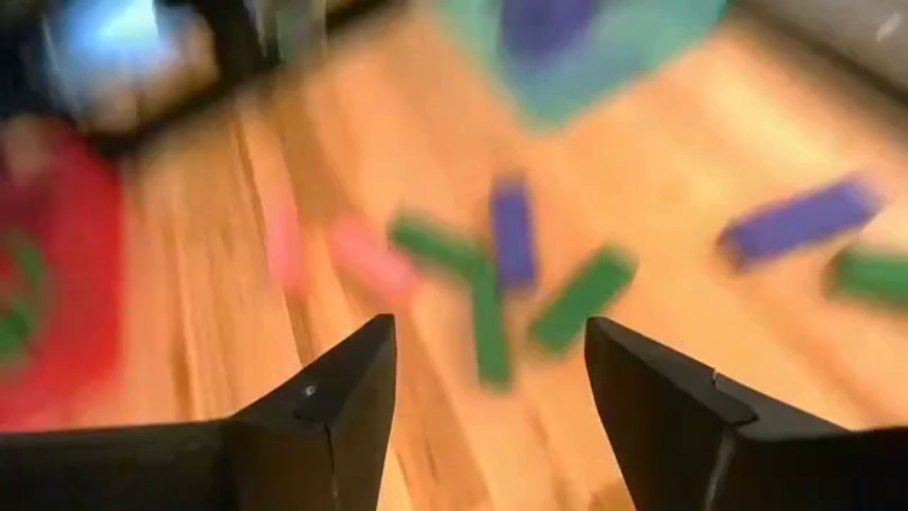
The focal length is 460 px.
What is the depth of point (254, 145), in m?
0.446
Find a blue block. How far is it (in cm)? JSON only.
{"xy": [792, 222], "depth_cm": 25.5}
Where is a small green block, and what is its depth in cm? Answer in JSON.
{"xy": [868, 268], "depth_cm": 23.3}
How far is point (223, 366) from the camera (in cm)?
33.6
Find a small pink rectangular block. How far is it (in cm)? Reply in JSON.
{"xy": [379, 267], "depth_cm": 32.6}
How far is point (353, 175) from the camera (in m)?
0.388
